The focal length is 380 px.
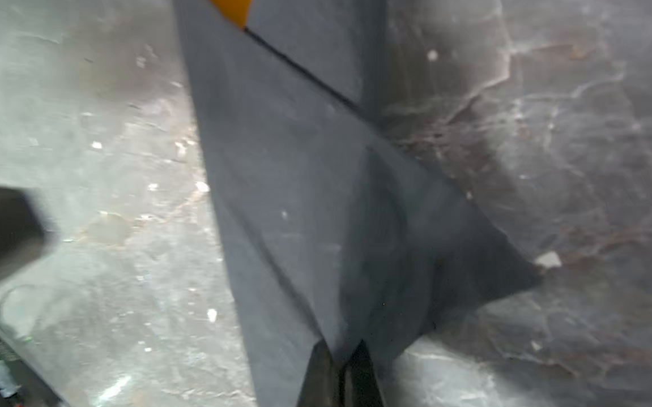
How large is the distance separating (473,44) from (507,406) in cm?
8.2

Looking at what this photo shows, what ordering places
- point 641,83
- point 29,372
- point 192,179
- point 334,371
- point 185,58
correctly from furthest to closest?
point 29,372 → point 192,179 → point 185,58 → point 334,371 → point 641,83

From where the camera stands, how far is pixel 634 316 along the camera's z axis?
0.075 m

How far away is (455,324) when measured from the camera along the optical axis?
99mm

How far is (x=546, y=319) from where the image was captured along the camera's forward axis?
85mm

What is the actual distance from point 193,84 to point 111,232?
110 mm

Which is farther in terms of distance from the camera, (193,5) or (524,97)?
(193,5)

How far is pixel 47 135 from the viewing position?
0.665ft

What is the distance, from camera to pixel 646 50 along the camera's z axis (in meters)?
0.058

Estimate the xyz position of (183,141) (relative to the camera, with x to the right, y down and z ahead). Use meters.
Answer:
(-0.051, -0.022, 0.138)

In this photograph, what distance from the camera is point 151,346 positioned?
21.2 centimetres

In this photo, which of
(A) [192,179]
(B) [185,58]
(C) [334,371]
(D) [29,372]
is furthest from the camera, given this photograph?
(D) [29,372]

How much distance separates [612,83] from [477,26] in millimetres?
25

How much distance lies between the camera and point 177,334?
19.0 centimetres

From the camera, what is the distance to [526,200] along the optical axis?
0.078 m

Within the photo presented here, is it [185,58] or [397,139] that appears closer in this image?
[397,139]

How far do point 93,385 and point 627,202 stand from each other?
1.094ft

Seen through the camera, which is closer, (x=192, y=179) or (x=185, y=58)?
(x=185, y=58)

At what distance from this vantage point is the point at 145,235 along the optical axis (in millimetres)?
177

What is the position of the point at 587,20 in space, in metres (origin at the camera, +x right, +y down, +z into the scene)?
(0.046, -0.030, 0.061)

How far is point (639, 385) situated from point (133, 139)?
17.2cm

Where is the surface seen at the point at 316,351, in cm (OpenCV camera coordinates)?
(-0.2, 3.1, 9.2)
